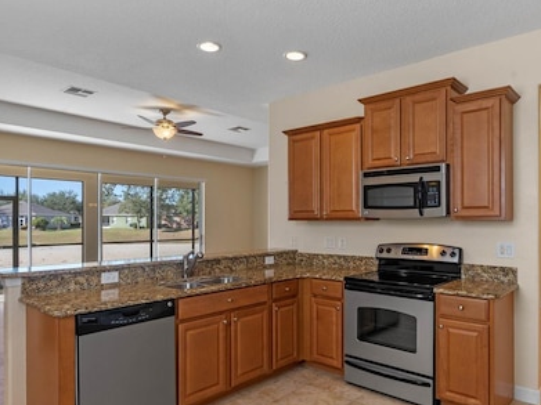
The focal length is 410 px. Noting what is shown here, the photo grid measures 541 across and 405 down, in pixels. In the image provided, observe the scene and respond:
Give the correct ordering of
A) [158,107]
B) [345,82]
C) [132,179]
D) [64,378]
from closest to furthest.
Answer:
[64,378] → [345,82] → [158,107] → [132,179]

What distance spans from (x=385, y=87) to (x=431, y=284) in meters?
1.90

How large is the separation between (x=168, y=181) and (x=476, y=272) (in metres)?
6.95

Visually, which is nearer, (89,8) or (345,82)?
(89,8)

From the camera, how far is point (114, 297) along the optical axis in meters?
2.59

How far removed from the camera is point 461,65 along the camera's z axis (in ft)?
11.1

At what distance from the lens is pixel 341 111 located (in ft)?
14.0

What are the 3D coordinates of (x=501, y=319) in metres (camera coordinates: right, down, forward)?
(1.59, 0.81, 2.72)

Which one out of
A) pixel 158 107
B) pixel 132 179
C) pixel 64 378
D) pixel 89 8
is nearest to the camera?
pixel 64 378

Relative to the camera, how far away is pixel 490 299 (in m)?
2.60

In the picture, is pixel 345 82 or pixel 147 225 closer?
pixel 345 82

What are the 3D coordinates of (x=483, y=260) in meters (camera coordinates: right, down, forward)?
(1.71, 0.47, 3.20)

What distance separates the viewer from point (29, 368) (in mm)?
2575

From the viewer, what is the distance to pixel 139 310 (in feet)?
8.33

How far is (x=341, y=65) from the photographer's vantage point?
374 centimetres

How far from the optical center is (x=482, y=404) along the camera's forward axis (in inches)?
103

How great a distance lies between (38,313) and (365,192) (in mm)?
2613

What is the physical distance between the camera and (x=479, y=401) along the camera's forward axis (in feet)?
8.62

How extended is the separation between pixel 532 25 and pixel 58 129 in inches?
240

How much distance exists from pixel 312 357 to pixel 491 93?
2.59 m

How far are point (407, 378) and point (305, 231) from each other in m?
1.94

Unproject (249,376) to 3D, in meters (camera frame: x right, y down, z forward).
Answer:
(-0.16, 1.39, 3.20)

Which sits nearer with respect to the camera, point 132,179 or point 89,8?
point 89,8
